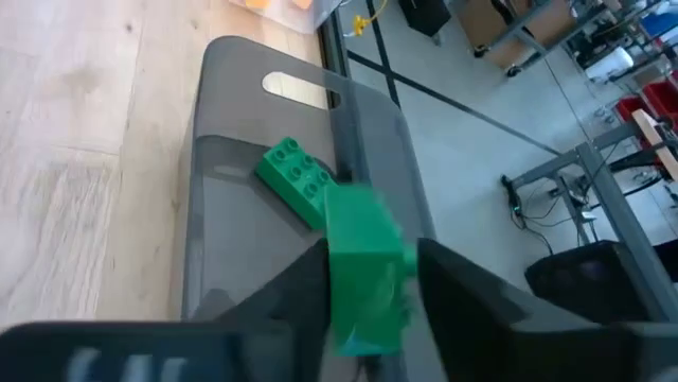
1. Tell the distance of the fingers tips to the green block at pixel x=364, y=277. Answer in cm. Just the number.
2.1
